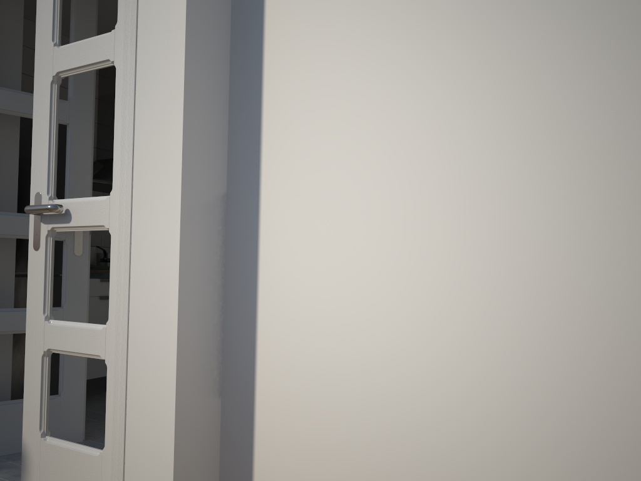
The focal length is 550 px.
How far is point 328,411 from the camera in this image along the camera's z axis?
161 cm

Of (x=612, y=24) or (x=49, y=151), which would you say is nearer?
(x=612, y=24)

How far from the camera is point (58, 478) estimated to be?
1959 millimetres

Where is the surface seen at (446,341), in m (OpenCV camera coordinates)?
(0.33, 0.21, 1.45)

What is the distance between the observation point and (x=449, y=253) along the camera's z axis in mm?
1450

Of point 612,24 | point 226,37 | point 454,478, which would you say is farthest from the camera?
point 226,37

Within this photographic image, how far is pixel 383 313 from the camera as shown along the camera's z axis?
1537mm

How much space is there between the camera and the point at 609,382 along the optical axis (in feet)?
4.13

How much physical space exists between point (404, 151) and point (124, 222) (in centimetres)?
89

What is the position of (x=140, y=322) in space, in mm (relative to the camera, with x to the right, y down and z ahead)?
(-553, 186, 1706)

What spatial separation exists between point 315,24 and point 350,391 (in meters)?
1.09

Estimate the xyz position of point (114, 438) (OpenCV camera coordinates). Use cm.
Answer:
(-65, 56, 175)

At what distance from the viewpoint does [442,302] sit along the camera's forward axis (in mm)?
1456

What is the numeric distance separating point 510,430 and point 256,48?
4.44 ft

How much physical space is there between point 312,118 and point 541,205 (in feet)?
2.33

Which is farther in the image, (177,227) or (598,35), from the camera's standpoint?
(177,227)

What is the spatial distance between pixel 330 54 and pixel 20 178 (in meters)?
2.25

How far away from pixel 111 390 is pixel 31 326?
1.56 ft

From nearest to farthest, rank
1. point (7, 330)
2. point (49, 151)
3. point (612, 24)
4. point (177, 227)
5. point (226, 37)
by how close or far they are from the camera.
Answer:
1. point (612, 24)
2. point (177, 227)
3. point (226, 37)
4. point (49, 151)
5. point (7, 330)

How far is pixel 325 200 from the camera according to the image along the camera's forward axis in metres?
1.64

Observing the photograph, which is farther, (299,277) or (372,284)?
(299,277)

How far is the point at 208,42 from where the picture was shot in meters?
1.74

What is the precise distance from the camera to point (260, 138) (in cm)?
176
